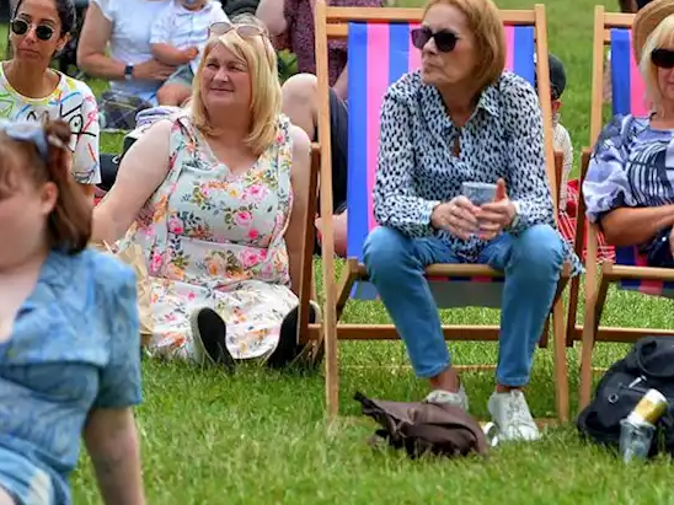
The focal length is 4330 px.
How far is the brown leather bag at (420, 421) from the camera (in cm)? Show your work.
Opposite edges: (365, 415), (484, 432)
Actual size: about 27.3 cm
Size in the image = sqrt((484 - 365)^2 + (432 - 415)^2) = 120 px
Depth = focal length * actual size / size in the image = 4330 * 27.3 / 120 = 985.1 cm
